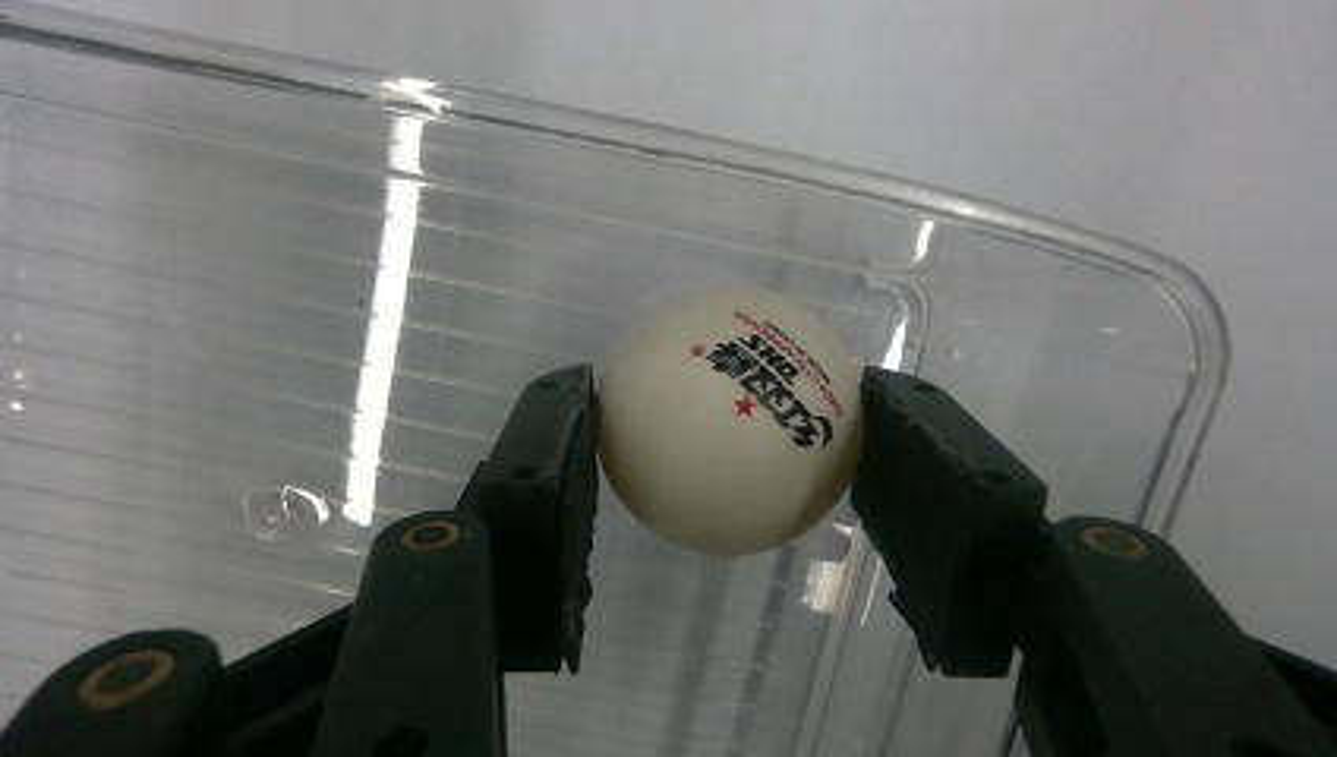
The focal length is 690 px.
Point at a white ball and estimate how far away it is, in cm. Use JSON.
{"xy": [729, 424], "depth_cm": 8.1}
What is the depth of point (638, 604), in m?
0.17
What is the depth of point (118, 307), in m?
0.15
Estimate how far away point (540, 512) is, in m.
0.07
